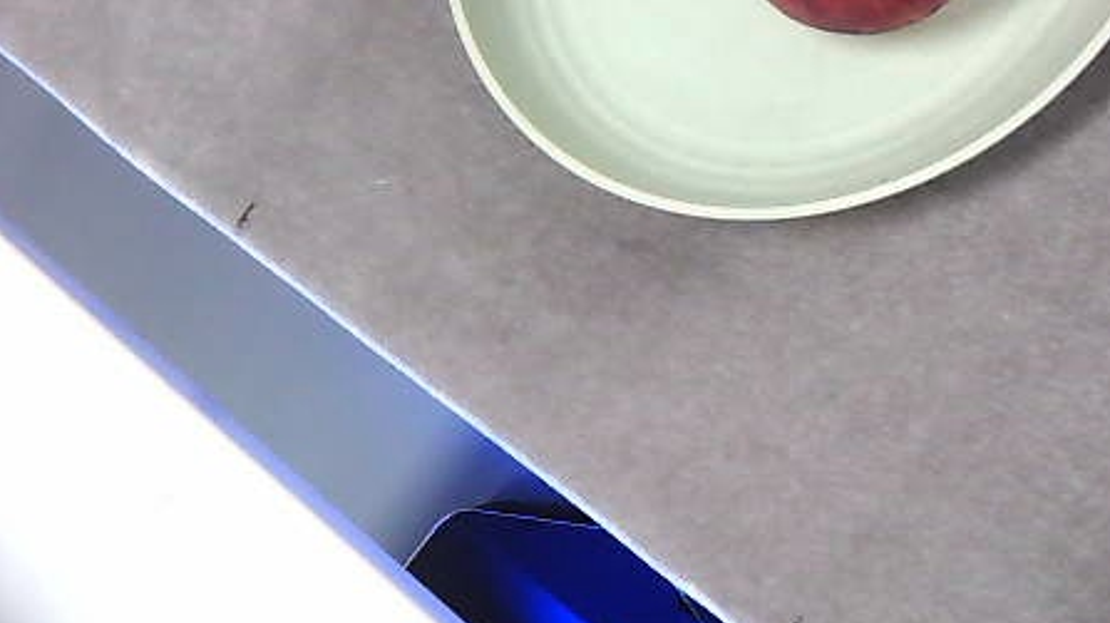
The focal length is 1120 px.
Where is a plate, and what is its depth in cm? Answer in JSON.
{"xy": [641, 80], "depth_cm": 33.0}
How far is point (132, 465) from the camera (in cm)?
36.9
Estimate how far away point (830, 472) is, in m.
0.299
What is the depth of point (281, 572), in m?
0.348
